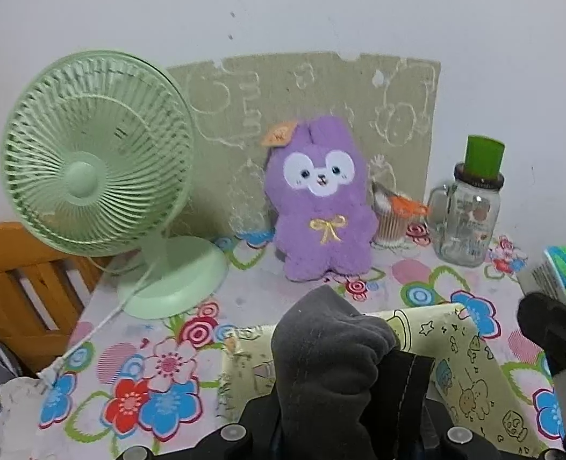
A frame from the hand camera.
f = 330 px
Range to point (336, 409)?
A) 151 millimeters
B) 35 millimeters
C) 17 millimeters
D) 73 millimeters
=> D
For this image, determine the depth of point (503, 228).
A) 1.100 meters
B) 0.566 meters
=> B
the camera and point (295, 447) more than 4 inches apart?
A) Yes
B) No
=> B
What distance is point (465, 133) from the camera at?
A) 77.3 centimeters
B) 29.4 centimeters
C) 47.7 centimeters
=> C
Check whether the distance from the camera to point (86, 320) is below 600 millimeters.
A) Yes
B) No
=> A
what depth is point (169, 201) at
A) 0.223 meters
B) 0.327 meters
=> B
